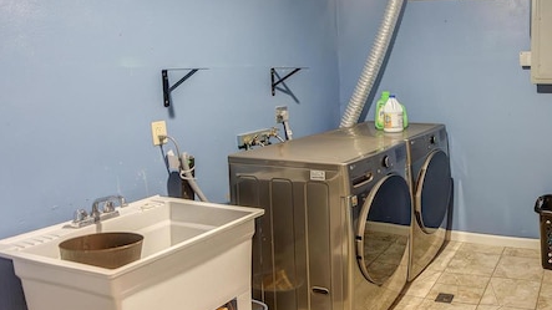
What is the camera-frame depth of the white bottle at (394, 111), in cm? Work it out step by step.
Edges: (392, 95), (393, 132)
Physical size across the view ~ 23.0 cm
Size in pixels = sqrt((393 - 392)**2 + (132 - 95)**2) = 37 px
Focal length ~ 580 px
Distance = focal length * physical size / size in pixels = 580 * 23.0 / 37 = 360.5 cm
